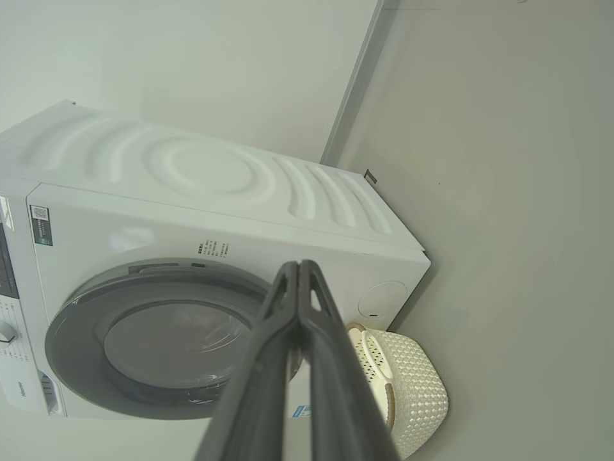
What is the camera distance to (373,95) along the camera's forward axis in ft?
3.46

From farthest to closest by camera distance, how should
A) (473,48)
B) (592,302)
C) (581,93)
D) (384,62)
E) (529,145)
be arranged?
(384,62) > (473,48) > (529,145) > (581,93) > (592,302)

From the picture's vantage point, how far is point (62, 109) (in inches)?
24.05

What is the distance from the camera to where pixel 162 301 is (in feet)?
1.71

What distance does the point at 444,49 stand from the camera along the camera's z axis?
29.45 inches

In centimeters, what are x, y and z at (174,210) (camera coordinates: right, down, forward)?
(-20.1, -3.0, 47.0)

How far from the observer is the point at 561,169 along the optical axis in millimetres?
445

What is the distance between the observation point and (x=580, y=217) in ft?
1.34

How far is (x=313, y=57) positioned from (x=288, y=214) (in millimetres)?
620

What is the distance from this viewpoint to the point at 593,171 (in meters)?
0.40

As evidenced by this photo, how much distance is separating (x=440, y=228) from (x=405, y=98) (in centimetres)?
42.1

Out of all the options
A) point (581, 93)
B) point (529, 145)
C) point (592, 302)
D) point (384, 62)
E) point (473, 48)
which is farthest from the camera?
point (384, 62)

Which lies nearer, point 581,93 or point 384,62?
point 581,93

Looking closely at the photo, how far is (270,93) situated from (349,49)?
10.87 inches

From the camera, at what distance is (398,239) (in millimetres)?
657

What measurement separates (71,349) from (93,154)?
0.33 m

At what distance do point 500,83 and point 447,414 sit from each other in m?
0.60

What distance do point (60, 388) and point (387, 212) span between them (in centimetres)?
78.9

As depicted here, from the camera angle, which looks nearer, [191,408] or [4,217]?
[4,217]

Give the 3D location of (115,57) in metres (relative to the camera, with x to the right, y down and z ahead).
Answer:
(-0.533, -0.481, 0.845)

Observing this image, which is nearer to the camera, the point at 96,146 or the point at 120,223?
the point at 120,223

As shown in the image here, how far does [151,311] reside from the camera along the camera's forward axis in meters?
0.56

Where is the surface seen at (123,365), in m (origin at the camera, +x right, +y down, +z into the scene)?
(-0.375, 0.276, 0.628)
